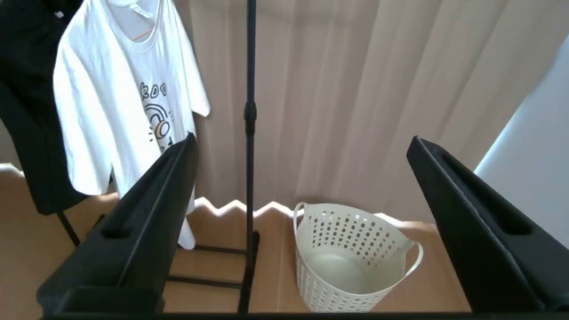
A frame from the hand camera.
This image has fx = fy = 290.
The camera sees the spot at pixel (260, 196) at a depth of 1.42 meters.
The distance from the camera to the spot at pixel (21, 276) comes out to 1.09 meters.
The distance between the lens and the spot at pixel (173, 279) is 1.12 meters.
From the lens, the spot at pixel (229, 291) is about 1.12 meters away.
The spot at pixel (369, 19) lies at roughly 0.90 meters from the camera.
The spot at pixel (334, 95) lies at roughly 1.07 meters from the camera.
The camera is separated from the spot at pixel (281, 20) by 0.92 meters.
